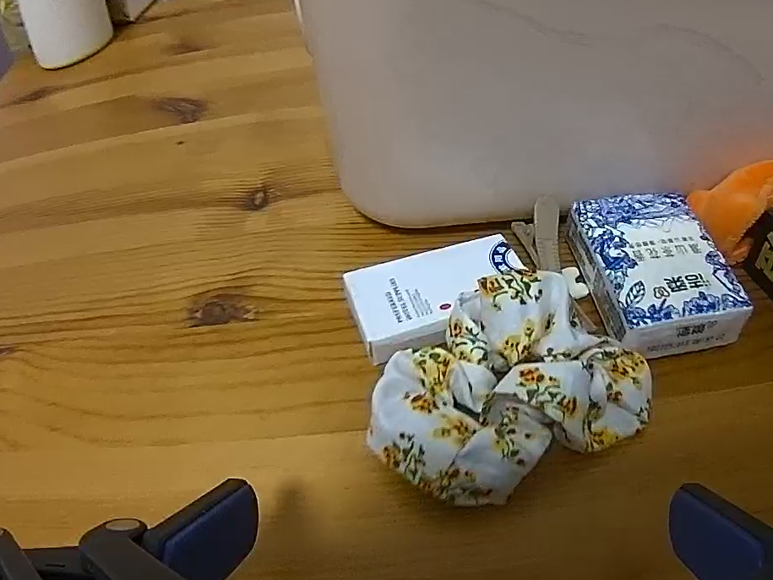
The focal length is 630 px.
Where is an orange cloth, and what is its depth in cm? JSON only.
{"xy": [753, 189], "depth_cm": 22.3}
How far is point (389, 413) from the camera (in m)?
0.174
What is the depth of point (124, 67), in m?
0.357
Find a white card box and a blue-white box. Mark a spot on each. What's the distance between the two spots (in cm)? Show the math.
White card box: pixel (415, 299), depth ≈ 20.7 cm
Blue-white box: pixel (660, 274), depth ≈ 20.7 cm
Gap in the image plane ≈ 8.3 cm
Depth gap = 20.7 - 20.7 = 0.0 cm
Straight-line distance = sqrt(gap in the image plane^2 + depth gap^2) = sqrt(8.3^2 + 0.0^2) = 8.3 cm
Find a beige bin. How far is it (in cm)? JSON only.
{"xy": [574, 63], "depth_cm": 18.7}
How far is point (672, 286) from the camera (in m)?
0.204
